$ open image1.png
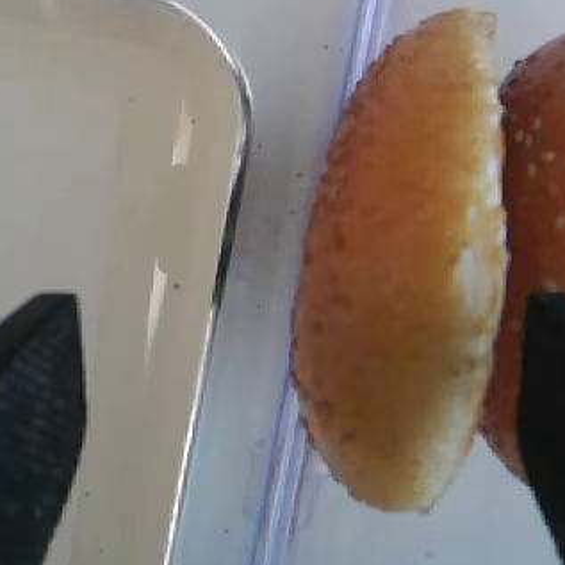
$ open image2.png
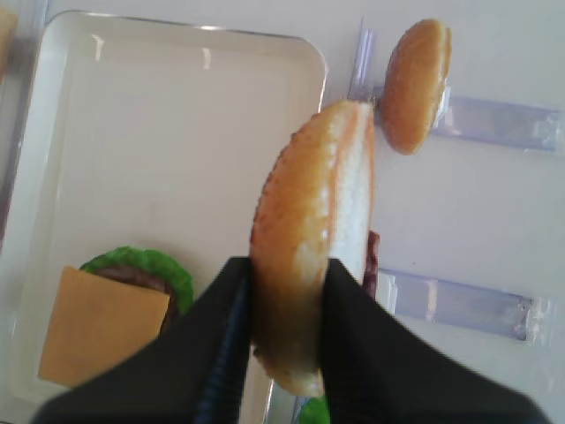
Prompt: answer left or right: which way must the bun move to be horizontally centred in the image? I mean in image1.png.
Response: left

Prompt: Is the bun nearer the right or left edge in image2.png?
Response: right

